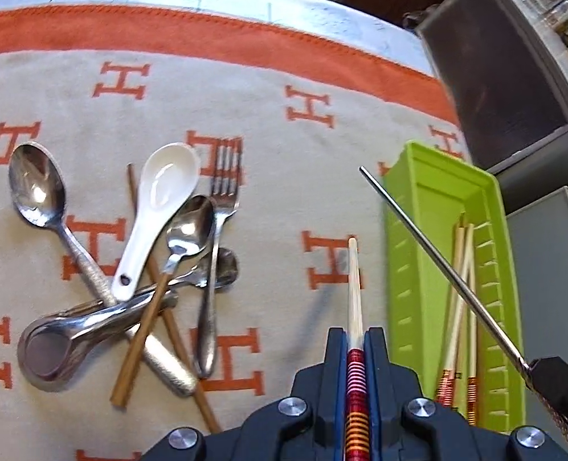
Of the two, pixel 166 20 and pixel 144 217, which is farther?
pixel 166 20

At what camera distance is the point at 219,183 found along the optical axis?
0.840ft

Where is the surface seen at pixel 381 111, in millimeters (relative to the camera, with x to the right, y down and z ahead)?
(100, -128, 348)

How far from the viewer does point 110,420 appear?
6.82 inches

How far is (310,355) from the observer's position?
23.0 cm

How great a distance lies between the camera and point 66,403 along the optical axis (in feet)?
0.549

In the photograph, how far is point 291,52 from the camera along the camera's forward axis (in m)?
0.335

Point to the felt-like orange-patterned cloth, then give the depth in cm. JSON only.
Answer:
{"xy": [122, 104], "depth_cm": 25.2}

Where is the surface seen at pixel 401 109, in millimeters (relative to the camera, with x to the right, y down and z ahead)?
(127, -138, 361)

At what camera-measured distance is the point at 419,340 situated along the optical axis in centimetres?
21.4

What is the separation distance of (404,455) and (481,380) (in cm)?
26.1

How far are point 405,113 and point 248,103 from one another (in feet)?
0.595

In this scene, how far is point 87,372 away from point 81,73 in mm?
238

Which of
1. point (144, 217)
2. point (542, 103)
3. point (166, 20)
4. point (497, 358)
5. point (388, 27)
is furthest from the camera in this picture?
point (542, 103)

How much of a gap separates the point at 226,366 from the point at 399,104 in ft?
1.052

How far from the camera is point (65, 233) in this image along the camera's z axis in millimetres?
203

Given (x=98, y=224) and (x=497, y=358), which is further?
(x=497, y=358)

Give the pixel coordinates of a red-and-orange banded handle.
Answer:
[353, 286]

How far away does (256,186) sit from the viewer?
26.5cm
